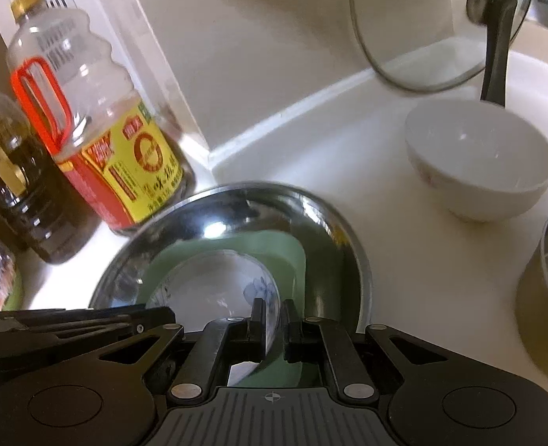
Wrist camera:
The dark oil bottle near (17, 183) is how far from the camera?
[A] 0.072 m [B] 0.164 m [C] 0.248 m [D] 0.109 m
C
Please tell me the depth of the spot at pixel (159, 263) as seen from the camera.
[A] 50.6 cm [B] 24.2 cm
B
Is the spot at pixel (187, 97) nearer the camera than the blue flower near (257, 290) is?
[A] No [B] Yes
A
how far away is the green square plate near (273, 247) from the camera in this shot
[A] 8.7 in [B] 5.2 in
A
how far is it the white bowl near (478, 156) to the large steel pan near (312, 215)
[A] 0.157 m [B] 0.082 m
A
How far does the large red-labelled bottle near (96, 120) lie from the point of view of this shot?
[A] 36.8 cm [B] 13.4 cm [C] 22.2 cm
C
